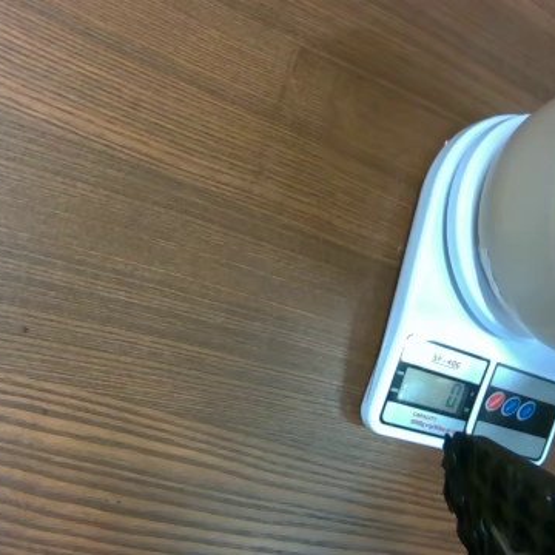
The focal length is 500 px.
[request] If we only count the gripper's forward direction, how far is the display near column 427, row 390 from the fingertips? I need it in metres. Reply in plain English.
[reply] In the pointing direction, the distance still to close between the jaws and the display near column 427, row 390 is 0.167 metres.
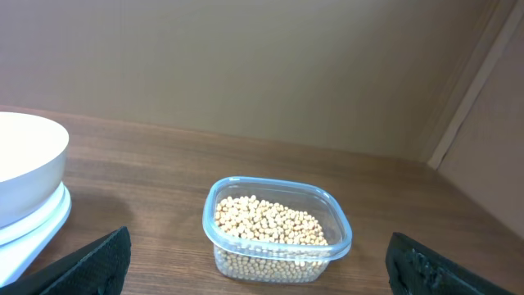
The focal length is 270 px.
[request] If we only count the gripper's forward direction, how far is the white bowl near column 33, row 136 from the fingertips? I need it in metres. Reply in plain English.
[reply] In the pointing direction, the distance still to close between the jaws and the white bowl near column 33, row 136 is 0.225 metres.
